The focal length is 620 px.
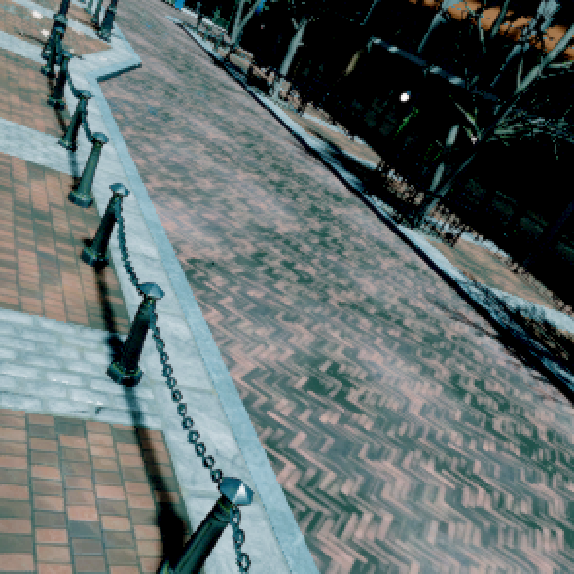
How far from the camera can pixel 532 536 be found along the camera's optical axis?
6221 mm

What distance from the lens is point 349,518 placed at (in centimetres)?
503

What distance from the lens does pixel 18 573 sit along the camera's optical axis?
119 inches

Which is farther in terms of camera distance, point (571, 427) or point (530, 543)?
point (571, 427)

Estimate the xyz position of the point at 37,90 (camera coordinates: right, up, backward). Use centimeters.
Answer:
(-442, 337, -1141)

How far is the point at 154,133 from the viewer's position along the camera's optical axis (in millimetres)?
13242

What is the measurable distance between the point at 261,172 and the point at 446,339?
638cm

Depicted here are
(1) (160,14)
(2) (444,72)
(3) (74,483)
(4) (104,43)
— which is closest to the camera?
(3) (74,483)

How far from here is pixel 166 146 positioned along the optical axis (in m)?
12.7

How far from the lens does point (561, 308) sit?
16753 millimetres

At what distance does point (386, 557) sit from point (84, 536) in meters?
2.52

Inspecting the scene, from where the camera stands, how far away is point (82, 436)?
13.7ft

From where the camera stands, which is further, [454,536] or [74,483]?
[454,536]

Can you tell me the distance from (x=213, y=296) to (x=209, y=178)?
16.8 feet

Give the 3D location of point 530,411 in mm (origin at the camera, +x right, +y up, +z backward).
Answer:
(3633, -1919, -9447)

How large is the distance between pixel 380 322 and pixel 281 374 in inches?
134

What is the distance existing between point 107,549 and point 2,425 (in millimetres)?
1156

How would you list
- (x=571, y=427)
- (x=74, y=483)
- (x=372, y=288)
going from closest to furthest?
(x=74, y=483) → (x=571, y=427) → (x=372, y=288)

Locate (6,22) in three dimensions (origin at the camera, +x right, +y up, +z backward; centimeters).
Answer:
(-649, 595, -1510)

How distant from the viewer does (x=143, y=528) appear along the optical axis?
3.71 meters

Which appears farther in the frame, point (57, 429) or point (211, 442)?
point (211, 442)

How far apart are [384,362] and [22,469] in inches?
219

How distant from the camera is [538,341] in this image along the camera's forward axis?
1278cm
